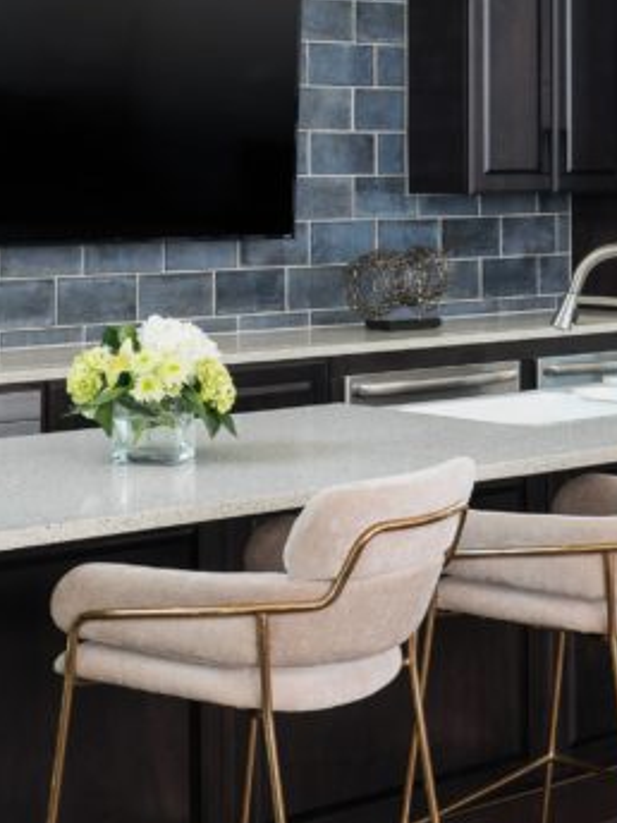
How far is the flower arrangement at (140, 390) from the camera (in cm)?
354.1
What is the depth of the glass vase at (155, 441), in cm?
359.4
